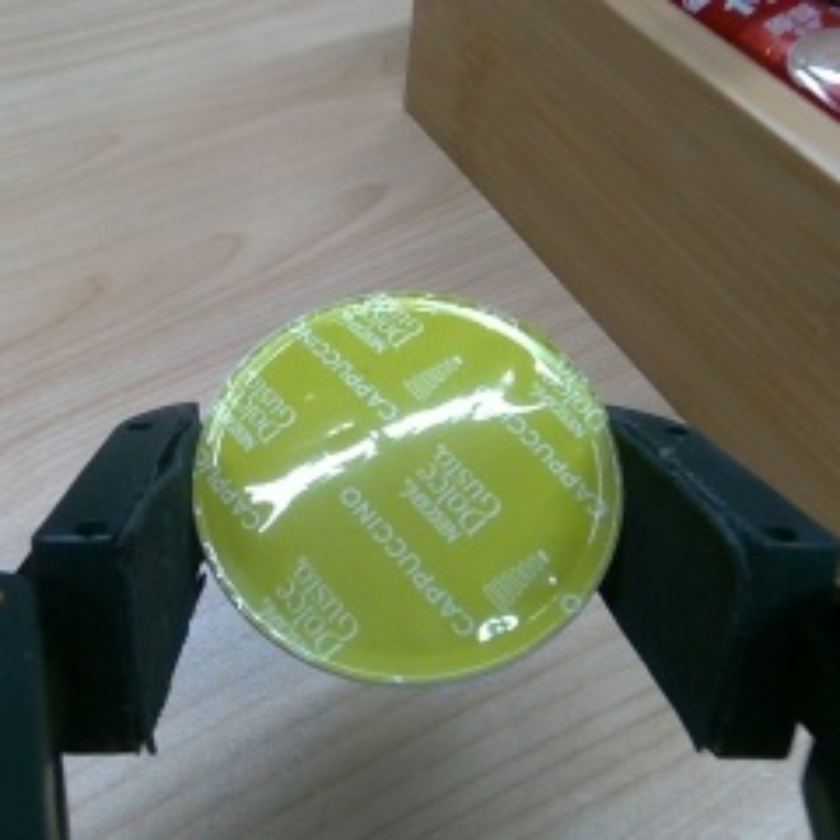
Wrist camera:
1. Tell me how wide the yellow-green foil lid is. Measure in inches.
1.8
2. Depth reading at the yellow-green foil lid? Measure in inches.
3.2
